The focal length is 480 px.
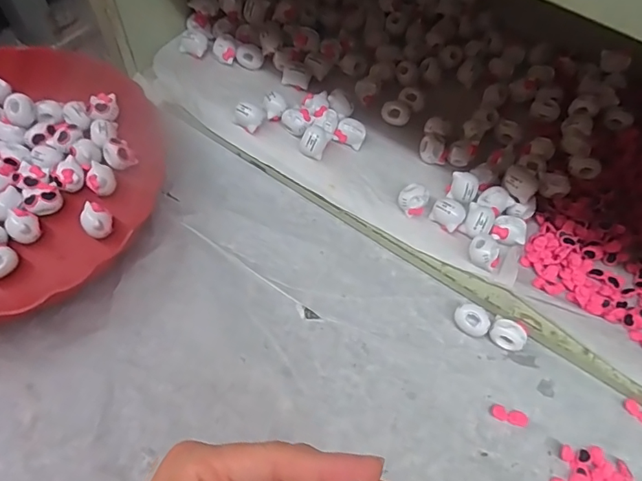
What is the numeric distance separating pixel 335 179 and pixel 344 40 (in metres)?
0.157

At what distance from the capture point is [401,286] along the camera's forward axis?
1.229ft

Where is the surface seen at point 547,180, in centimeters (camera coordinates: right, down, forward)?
(18.3, -4.8, 38.5)

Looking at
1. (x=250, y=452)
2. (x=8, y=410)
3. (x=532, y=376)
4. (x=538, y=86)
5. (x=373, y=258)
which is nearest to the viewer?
(x=250, y=452)

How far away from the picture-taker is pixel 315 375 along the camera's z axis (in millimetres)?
334

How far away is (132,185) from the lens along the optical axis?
40.6cm

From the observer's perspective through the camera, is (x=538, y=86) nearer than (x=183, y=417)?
No

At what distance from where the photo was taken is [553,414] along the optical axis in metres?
0.332

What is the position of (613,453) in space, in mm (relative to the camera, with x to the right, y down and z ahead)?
(198, 144, 323)

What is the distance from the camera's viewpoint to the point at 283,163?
408 mm

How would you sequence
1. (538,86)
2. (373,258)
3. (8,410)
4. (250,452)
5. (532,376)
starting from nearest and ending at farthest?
(250,452), (8,410), (532,376), (373,258), (538,86)

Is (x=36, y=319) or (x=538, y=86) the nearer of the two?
(x=36, y=319)

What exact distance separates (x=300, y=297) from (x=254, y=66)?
9.15 inches

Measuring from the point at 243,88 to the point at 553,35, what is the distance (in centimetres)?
31.0

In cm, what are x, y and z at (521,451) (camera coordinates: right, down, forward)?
(13.4, 14.1, 31.9)

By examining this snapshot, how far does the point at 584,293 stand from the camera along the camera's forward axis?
1.163ft

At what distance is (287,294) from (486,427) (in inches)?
6.58

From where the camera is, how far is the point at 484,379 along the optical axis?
33.8 cm

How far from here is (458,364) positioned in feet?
1.120

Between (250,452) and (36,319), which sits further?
(36,319)

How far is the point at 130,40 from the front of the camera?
0.420 m

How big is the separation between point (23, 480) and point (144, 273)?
0.483ft

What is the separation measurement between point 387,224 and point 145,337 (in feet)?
0.662
